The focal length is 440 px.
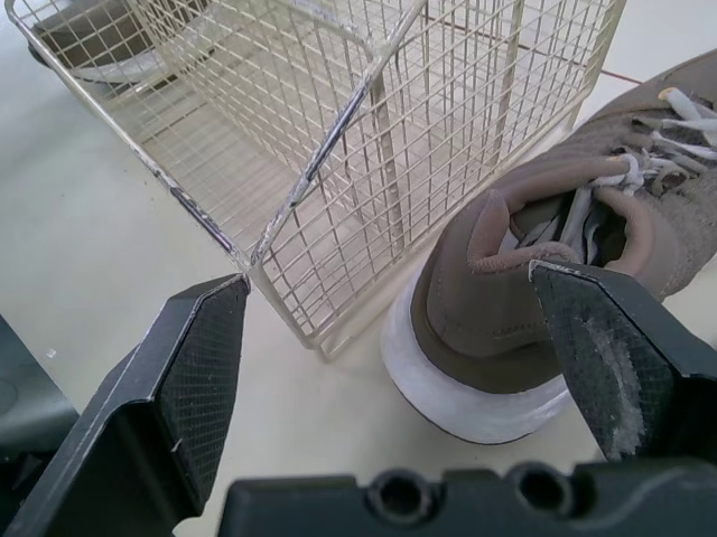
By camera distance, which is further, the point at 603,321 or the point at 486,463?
the point at 486,463

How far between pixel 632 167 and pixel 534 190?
0.115 ft

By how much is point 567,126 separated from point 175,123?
299 mm

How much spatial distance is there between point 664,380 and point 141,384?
0.074 m

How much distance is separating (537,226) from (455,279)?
43 millimetres

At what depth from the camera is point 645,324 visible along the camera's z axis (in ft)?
0.219

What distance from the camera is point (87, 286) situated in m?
0.283

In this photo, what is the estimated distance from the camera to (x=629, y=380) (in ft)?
0.226

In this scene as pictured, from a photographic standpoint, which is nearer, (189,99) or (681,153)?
(681,153)

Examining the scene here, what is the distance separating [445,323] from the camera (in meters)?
0.150

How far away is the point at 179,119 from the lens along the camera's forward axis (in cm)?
36.3

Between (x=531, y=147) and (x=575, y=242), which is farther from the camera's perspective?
(x=531, y=147)

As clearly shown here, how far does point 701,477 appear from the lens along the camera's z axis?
47mm

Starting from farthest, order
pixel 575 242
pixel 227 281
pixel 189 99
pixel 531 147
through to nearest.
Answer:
1. pixel 189 99
2. pixel 531 147
3. pixel 575 242
4. pixel 227 281

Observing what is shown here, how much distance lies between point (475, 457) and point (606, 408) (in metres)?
0.129

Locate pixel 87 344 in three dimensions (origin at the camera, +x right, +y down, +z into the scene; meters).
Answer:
(-0.164, 0.047, 0.261)

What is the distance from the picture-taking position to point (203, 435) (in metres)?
0.071

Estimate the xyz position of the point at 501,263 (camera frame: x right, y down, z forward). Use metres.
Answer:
(0.040, -0.001, 0.123)

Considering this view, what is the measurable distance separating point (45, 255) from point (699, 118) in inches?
14.91

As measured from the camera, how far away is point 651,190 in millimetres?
153

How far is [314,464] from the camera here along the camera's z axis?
0.202 metres

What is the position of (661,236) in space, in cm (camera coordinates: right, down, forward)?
(9.5, -1.0, 13.6)

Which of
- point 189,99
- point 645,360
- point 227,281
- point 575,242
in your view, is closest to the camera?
point 645,360
